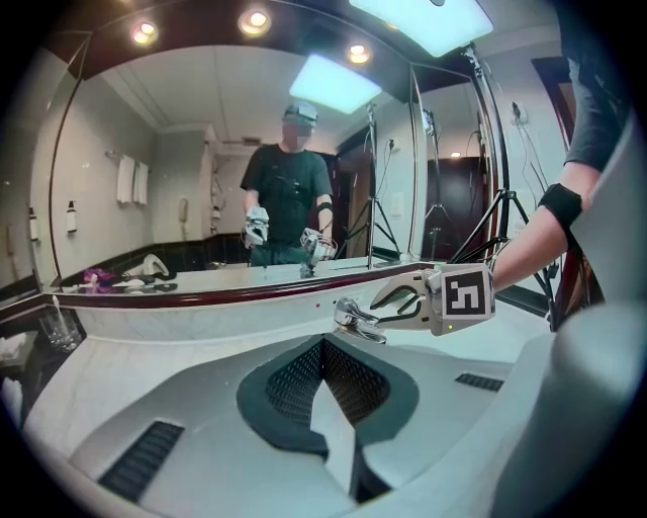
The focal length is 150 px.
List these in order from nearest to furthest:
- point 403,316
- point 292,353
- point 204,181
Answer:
point 292,353 → point 403,316 → point 204,181

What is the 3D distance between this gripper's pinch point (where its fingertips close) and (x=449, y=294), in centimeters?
16.3

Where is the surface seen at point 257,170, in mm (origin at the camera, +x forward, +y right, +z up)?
(753, -362, 487)

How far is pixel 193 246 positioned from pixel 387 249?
6.063 feet

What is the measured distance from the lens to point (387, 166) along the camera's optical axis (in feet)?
3.20

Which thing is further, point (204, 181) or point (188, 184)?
point (204, 181)

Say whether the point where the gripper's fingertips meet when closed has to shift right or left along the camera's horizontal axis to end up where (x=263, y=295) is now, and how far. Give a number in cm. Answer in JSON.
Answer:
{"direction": "left", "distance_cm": 14.2}

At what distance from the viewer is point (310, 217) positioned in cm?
96.1

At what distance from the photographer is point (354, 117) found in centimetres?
120.2

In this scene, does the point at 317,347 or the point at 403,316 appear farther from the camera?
the point at 403,316

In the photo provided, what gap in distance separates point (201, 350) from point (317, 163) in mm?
1019

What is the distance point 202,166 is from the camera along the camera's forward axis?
3.902 ft

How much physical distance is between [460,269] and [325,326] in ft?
1.14

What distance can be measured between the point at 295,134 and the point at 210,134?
1342 millimetres

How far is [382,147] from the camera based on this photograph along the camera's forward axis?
38.48 inches

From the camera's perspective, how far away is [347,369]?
0.258 ft

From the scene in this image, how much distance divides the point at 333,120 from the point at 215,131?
129.6 cm

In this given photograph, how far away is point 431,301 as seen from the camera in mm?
196

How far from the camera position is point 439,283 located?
7.03 inches

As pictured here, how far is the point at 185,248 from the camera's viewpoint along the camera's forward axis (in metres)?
1.28

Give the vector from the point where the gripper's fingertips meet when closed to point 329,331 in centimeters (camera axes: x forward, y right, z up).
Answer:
(27.4, 1.1, -14.6)

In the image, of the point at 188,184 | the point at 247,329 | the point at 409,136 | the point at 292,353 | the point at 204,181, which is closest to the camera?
the point at 292,353

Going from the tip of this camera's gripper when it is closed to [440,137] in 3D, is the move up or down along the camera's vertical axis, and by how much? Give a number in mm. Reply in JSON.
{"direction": "up", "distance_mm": 783}

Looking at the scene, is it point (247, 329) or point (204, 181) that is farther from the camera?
point (204, 181)

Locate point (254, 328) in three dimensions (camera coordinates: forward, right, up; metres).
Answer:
(0.343, -0.169, -0.179)

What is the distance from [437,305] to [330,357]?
0.18m

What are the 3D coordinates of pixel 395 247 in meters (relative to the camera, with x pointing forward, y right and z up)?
(0.992, 0.511, 0.067)
